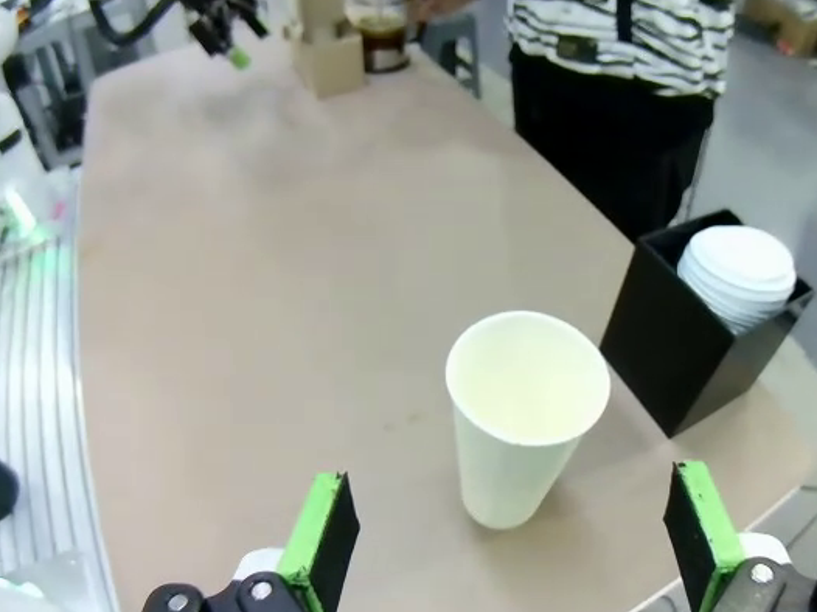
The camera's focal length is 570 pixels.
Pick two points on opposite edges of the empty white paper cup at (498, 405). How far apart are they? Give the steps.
Real span ≈ 8.1 cm
Opposite edges: (446, 370), (571, 455)
Span in the image = √((571 − 446)² + (455 − 370)²) = 151 px
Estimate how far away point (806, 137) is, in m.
2.769
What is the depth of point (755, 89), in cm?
310.5
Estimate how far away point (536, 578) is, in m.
0.388
